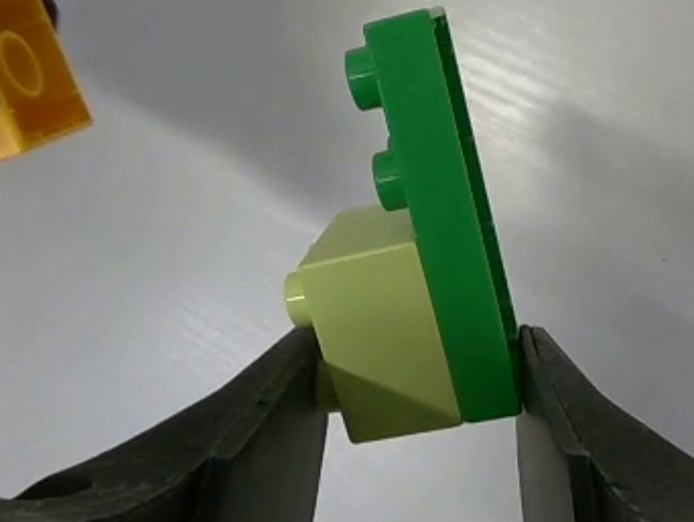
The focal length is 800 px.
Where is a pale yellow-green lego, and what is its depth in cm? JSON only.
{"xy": [360, 291], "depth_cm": 12.0}
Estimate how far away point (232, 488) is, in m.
0.081
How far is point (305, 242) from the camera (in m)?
0.260
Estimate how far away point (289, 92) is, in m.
0.257
